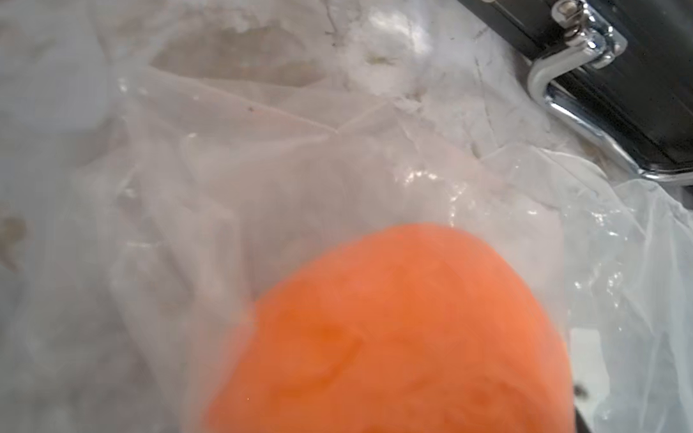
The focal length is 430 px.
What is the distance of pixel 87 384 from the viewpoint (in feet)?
0.34

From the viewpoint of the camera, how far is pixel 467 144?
15.6 cm

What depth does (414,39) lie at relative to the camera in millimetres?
149

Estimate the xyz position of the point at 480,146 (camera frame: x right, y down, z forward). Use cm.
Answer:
(5.2, -2.5, 15.9)

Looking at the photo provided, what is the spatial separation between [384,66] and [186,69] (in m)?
0.06

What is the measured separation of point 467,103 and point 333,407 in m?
0.12

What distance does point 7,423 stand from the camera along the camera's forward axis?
98mm

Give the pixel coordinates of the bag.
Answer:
(685,300)

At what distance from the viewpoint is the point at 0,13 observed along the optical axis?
0.330 ft

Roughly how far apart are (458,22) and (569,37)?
0.04 meters

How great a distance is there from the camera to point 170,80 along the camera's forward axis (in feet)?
0.38

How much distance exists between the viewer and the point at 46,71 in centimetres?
10.4

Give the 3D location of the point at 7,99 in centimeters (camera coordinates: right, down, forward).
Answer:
(-7.2, -2.4, 10.0)

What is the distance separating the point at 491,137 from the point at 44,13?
140 millimetres

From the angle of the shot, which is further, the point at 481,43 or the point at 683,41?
the point at 481,43

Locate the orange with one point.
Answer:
(388, 368)

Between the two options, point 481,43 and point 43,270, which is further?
point 481,43

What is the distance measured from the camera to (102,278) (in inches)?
4.19

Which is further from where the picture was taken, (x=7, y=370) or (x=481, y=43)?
(x=481, y=43)
